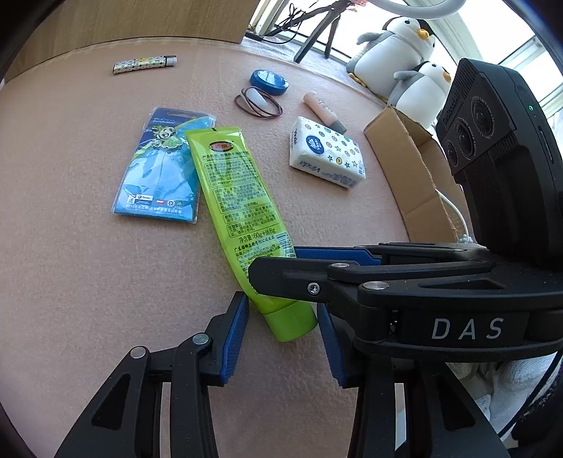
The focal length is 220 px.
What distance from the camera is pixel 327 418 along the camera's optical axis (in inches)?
4.80

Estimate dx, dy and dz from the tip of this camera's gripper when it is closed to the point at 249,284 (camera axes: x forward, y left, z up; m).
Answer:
(-0.017, 0.018, 0.011)

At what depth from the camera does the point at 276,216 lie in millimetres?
133

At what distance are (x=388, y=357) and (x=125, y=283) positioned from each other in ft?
0.451

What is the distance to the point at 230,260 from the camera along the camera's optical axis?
0.116m

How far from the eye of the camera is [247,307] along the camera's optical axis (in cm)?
11.5

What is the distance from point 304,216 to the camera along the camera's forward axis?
6.99 inches

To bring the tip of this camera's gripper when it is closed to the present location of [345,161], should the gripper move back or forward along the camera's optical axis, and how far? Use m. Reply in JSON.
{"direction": "forward", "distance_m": 0.056}

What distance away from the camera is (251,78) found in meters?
0.214

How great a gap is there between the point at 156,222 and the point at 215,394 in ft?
0.374

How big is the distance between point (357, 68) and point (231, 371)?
0.620 meters

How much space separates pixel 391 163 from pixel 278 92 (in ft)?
0.573

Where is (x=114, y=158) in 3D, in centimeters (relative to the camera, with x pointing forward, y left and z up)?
(11.9, 12.8, 6.3)

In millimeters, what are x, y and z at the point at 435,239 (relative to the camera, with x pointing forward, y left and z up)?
(206, -177, 1)

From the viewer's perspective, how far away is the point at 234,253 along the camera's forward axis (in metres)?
0.115

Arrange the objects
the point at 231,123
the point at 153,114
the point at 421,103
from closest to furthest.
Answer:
the point at 153,114, the point at 231,123, the point at 421,103

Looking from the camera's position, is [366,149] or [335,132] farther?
[366,149]

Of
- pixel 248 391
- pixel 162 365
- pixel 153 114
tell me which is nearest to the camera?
pixel 162 365

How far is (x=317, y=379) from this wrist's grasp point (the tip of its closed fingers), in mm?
70

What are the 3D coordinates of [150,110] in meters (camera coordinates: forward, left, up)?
(0.145, 0.123, 0.120)

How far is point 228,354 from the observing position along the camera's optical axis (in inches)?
2.83

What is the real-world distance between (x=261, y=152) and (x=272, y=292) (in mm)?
134

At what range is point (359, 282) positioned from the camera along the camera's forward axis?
0.066m

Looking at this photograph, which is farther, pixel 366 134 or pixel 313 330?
pixel 366 134

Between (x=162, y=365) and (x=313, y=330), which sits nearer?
(x=162, y=365)

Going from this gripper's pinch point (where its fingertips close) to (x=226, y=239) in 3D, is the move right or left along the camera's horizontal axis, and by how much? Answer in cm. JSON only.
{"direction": "left", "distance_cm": 3.1}

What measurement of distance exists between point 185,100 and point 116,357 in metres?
0.222
